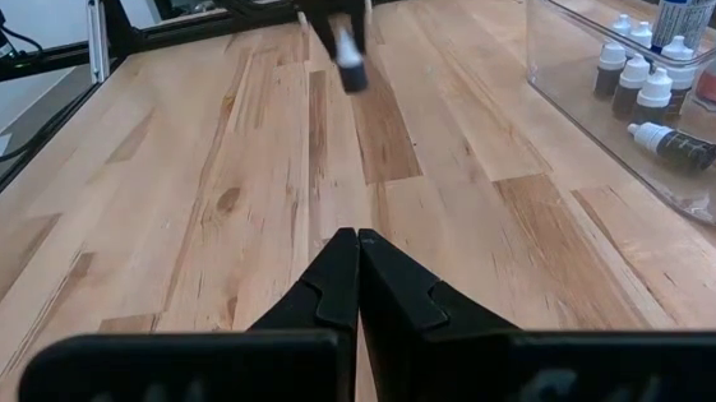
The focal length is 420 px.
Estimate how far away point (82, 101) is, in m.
0.579
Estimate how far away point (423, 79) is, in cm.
43.8
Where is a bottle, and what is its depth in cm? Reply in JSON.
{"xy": [636, 70], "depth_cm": 30.1}
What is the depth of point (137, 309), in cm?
26.5
